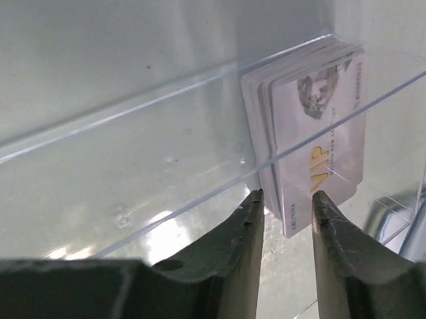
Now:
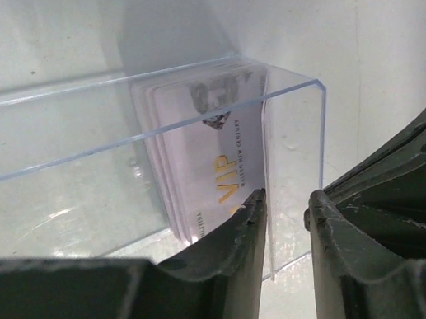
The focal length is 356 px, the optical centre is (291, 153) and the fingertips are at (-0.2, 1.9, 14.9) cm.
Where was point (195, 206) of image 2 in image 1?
[291, 196]
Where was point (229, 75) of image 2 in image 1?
[333, 66]
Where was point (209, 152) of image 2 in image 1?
[307, 143]
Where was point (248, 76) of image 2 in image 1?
[348, 64]
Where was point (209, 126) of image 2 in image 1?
[309, 116]
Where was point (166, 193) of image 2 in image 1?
[266, 183]
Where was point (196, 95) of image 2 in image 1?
[302, 88]
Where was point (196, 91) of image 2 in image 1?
[303, 84]
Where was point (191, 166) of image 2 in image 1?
[290, 158]
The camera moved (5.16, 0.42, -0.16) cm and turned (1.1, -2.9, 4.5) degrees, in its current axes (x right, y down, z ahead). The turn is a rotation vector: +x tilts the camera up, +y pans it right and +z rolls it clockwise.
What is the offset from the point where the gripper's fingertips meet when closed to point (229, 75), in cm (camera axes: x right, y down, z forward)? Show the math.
In image 1: (333, 66)
Lens distortion: small
With the camera's turn undone = (333, 66) rotated by (-1.1, 2.9, -4.5) degrees = (344, 69)
Shift in x = 344 - 229 = 115 px
Pixels from centre = 344 - 291 = 53 px
Depth = (focal length * move right - pixels from centre * move ahead) / shift = (356 * 5.16 - 53 * (-0.16)) / 115 = (1836.96 - (-8.48)) / 115 = 1845.44 / 115 = 16.0 cm
Right of the camera = (x - centre x) * depth / focal length = (229 - 291) * 16.0 / 356 = -2.8 cm
Down from the camera = (y - centre y) * depth / focal length = (75 - 153) * 16.0 / 356 = -3.5 cm
From the fingertips = (right, down, depth) - fingertips = (-2.8, -3.5, 16.0) - (-0.2, 1.9, 14.9) = (-2.6, -5.4, 1.1) cm
Between the fingers? no
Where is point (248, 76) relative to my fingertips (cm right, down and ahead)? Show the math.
In image 1: (348, 64)
Lens distortion: small
With the camera's turn undone = (348, 64) rotated by (-1.1, 2.9, -4.5) degrees = (359, 66)
Shift in x = 359 - 248 = 111 px
Pixels from centre = 359 - 291 = 68 px
Depth = (focal length * move right - pixels from centre * move ahead) / shift = (356 * 5.16 - 68 * (-0.16)) / 111 = (1836.96 - (-10.88)) / 111 = 1847.84 / 111 = 16.6 cm
Right of the camera = (x - centre x) * depth / focal length = (248 - 291) * 16.6 / 356 = -2.0 cm
Down from the camera = (y - centre y) * depth / focal length = (76 - 153) * 16.6 / 356 = -3.6 cm
From the fingertips = (right, down, depth) - fingertips = (-2.0, -3.6, 16.6) - (-0.2, 1.9, 14.9) = (-1.8, -5.5, 1.7) cm
Between the fingers? no
